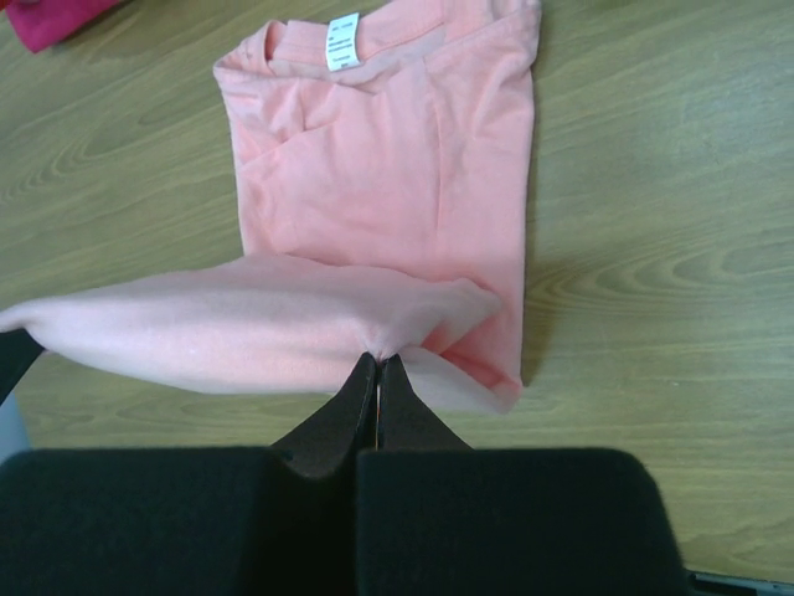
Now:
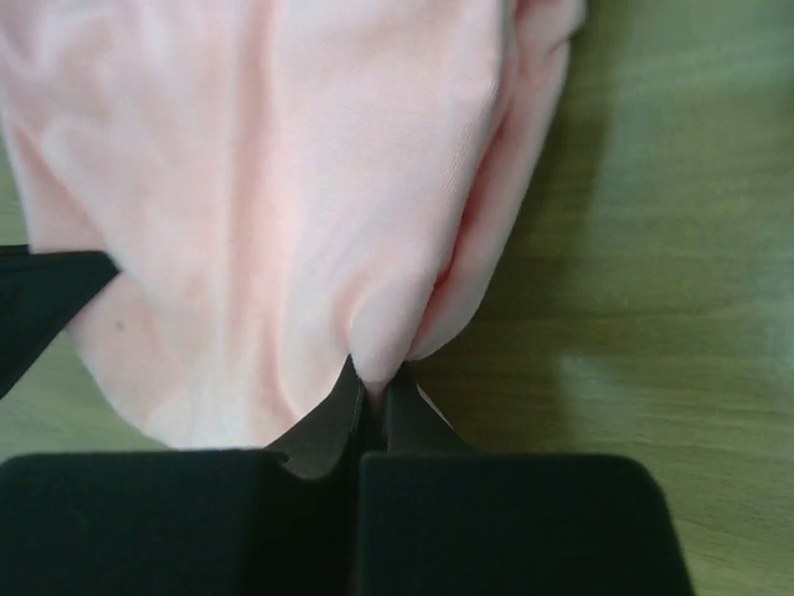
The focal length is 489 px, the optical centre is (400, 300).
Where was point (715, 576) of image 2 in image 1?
[580, 224]
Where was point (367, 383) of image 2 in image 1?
on the gripper
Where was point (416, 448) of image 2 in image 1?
on the gripper
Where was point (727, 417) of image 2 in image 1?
[567, 126]
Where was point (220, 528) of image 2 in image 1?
on the gripper
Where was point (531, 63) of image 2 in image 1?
out of view
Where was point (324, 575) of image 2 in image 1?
on the gripper
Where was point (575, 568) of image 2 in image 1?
on the gripper
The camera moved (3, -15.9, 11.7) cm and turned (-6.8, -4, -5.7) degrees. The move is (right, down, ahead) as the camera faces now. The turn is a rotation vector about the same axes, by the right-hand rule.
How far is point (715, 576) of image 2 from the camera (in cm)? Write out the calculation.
Same point in image 1: (580, 224)
Lens distortion: small
Corrected for the turn = (580, 224) rotated by (6.8, 4, 5.7) degrees = (635, 181)
Shift in y = 181 - 576 = -395 px
Pixels from centre = 181 - 300 = -119 px
Depth = (focal length · move down - pixels from centre · move ahead) / shift = (489 · (-15.9) - (-119) · 11.7) / (-395) = (-7775.1 - (-1392.3)) / (-395) = -6382.8 / (-395) = 16.2 cm
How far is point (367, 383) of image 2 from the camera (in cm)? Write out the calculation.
Same point in image 1: it moves with the camera, so can't triangulate
Depth ≈ 11.8 cm
